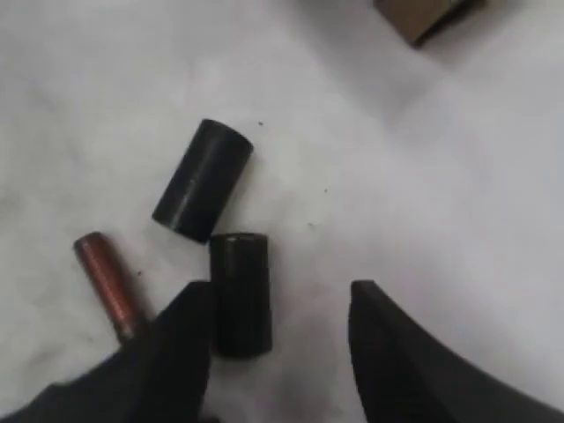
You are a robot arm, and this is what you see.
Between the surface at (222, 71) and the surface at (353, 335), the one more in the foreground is the surface at (353, 335).
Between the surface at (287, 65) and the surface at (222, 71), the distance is 0.9 inches.
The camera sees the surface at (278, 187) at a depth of 5.9 inches.
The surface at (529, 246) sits 6.3 inches from the camera.
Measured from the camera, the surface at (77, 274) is 5.4 inches away.
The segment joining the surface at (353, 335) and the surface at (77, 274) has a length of 3.5 inches.
